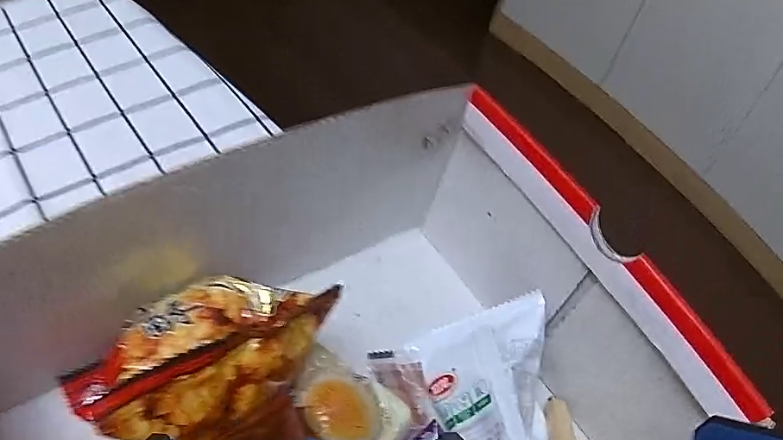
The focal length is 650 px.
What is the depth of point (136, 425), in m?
0.210
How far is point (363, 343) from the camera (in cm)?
31.8
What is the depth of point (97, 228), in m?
0.221
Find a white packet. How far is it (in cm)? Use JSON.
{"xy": [482, 366], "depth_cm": 28.5}
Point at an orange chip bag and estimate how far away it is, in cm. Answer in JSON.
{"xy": [213, 350], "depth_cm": 22.2}
